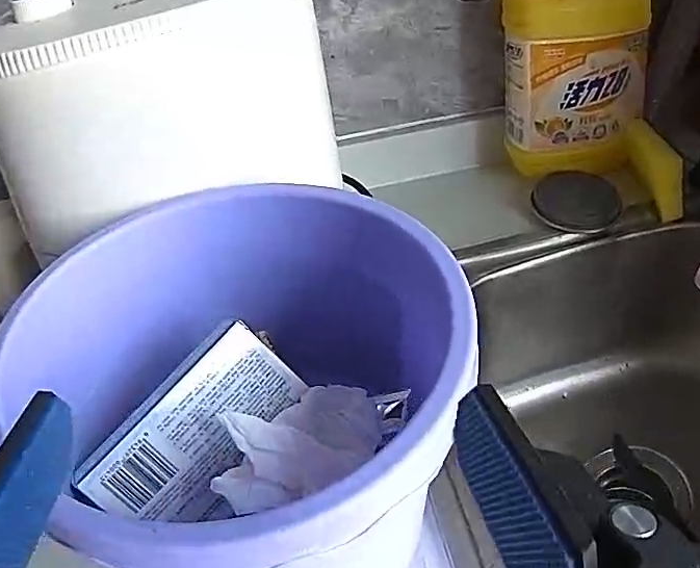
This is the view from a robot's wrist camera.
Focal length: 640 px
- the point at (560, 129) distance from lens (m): 0.538
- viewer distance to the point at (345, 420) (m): 0.281
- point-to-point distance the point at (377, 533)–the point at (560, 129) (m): 0.424
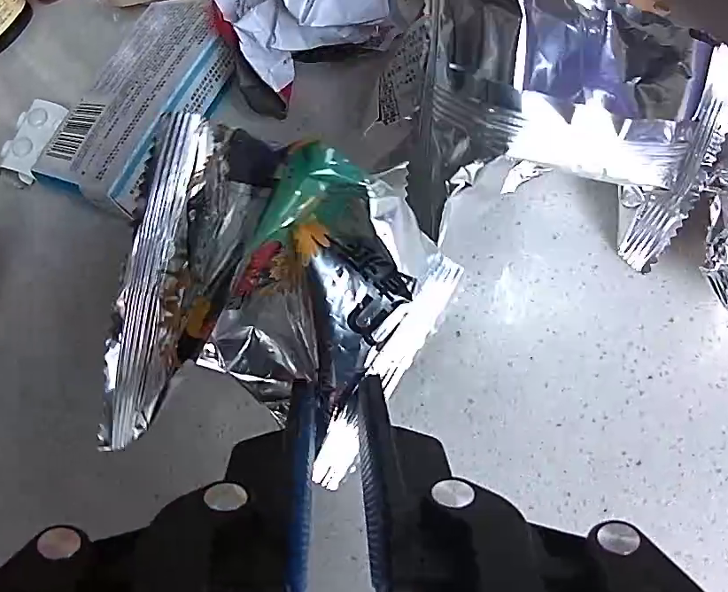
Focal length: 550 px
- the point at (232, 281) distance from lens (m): 0.111
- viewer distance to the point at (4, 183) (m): 0.243
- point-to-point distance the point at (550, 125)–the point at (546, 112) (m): 0.003
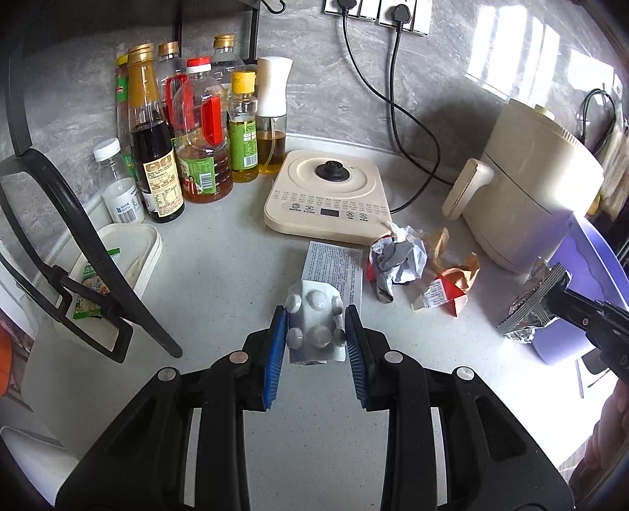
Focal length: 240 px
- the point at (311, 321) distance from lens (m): 0.112
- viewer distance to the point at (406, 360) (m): 0.074
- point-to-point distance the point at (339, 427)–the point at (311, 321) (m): 0.129
